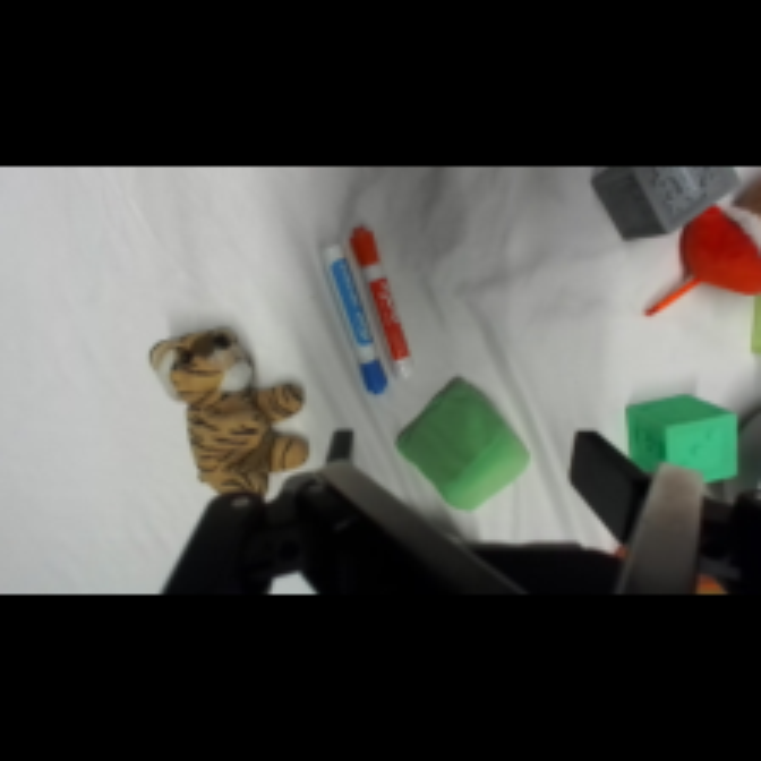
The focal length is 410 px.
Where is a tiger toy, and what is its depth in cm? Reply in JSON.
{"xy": [236, 446], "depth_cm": 29.5}
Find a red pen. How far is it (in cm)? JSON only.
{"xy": [361, 242], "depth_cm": 31.4}
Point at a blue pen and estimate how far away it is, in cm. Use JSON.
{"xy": [338, 273], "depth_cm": 32.1}
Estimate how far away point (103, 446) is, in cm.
35.8
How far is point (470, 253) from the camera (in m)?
0.33
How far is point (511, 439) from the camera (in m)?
0.33
